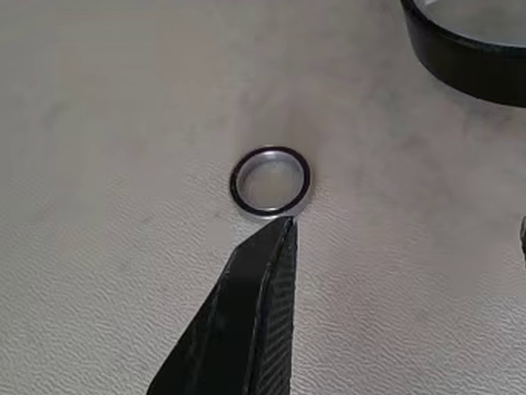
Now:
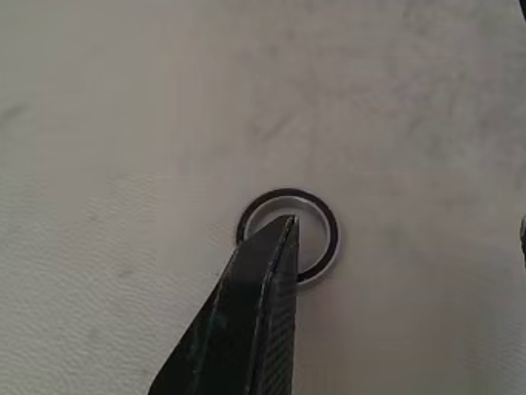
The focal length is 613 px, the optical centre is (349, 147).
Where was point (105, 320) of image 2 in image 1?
[133, 255]
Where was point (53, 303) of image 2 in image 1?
[94, 245]
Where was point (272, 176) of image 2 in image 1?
[258, 138]
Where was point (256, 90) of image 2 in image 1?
[246, 71]
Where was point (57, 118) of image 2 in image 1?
[91, 109]
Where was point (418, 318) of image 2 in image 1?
[376, 237]
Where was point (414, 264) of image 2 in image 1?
[373, 196]
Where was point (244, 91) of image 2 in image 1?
[236, 74]
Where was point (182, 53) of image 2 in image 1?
[186, 48]
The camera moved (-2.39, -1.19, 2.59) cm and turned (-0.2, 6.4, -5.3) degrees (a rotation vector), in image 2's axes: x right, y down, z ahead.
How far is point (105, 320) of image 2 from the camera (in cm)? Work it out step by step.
Match in image 1: (133, 255)
Lens distortion: small
Corrected for the turn = (133, 255) rotated by (0.2, -6.4, 5.3) degrees = (43, 233)
Parallax in y = 233 - 320 = -87 px
Pixels from centre = 233 - 147 = 86 px
Depth = (focal length * move down - pixels from centre * move ahead) / parallax = (613 * (-1.19) - 86 * 2.59) / (-87) = (-729.47 - 222.74) / (-87) = -952.21 / (-87) = 10.9 cm
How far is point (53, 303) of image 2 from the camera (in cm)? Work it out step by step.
Match in image 1: (94, 245)
Lens distortion: small
Corrected for the turn = (94, 245) rotated by (0.2, -6.4, 5.3) degrees = (1, 220)
Parallax in y = 220 - 303 = -83 px
Pixels from centre = 220 - 147 = 73 px
Depth = (focal length * move down - pixels from centre * move ahead) / parallax = (613 * (-1.19) - 73 * 2.59) / (-83) = (-729.47 - 189.07) / (-83) = -918.54 / (-83) = 11.1 cm
